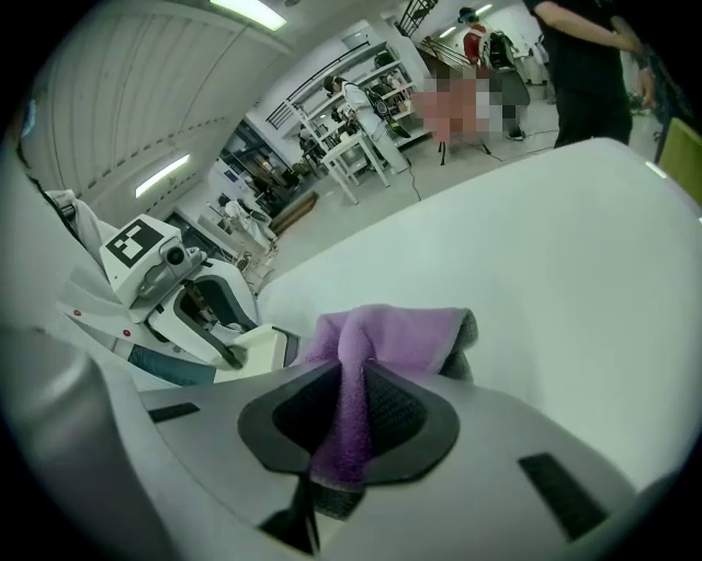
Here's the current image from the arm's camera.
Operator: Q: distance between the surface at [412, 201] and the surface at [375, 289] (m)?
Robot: 1.80m.
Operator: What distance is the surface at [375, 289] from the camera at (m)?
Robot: 0.19m.
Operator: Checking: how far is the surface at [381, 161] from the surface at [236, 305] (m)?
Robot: 3.13m.
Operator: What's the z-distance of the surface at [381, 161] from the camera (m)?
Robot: 2.45m.
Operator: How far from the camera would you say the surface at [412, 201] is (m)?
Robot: 1.64m.
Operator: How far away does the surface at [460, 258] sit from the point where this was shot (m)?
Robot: 0.15m.
